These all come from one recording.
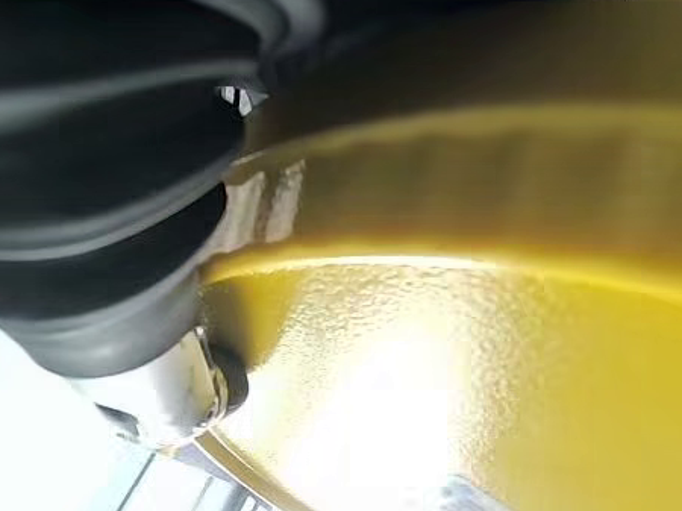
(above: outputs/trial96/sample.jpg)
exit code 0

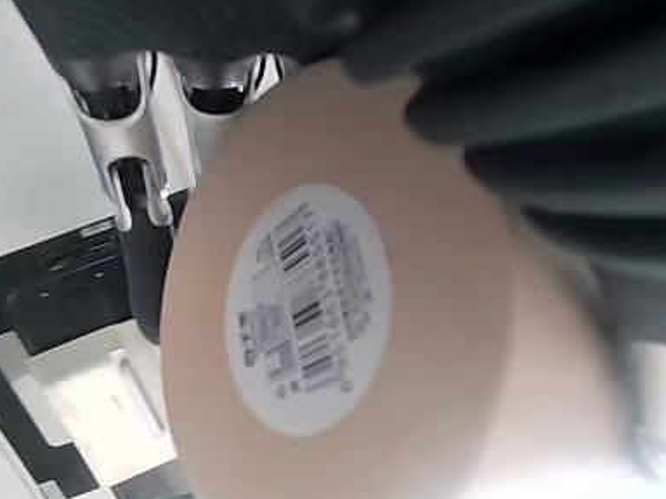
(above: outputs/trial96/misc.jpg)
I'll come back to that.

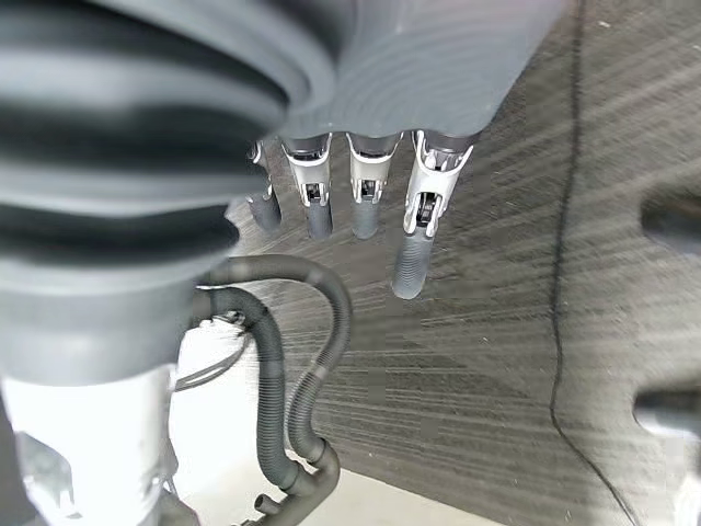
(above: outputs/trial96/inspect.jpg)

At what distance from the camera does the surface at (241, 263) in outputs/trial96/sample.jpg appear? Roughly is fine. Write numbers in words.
Eight centimetres
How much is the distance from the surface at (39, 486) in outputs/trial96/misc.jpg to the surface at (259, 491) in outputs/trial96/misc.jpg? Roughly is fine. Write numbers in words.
One hundred twenty-nine centimetres
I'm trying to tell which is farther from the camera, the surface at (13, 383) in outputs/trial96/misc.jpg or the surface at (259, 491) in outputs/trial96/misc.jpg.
The surface at (13, 383) in outputs/trial96/misc.jpg
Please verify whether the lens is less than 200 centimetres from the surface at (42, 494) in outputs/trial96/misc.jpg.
Yep
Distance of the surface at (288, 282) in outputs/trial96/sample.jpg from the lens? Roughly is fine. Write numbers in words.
Ten centimetres
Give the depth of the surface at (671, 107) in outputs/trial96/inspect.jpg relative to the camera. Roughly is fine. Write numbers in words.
Forty-one centimetres
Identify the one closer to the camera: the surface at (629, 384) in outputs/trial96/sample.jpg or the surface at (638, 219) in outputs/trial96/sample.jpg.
The surface at (638, 219) in outputs/trial96/sample.jpg
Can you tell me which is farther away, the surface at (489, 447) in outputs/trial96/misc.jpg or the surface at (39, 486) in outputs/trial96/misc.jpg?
The surface at (39, 486) in outputs/trial96/misc.jpg
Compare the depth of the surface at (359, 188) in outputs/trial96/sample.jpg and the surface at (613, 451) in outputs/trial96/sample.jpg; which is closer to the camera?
The surface at (359, 188) in outputs/trial96/sample.jpg
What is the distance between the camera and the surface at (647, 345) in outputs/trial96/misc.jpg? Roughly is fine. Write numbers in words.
Seven centimetres
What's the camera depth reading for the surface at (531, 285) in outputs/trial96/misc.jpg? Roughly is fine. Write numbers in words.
Seven centimetres
